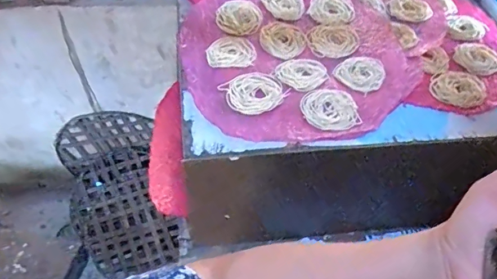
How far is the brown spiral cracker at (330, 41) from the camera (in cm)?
64.4
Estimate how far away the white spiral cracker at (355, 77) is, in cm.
60.3
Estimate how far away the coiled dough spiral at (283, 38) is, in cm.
64.4
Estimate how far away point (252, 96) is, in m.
0.562
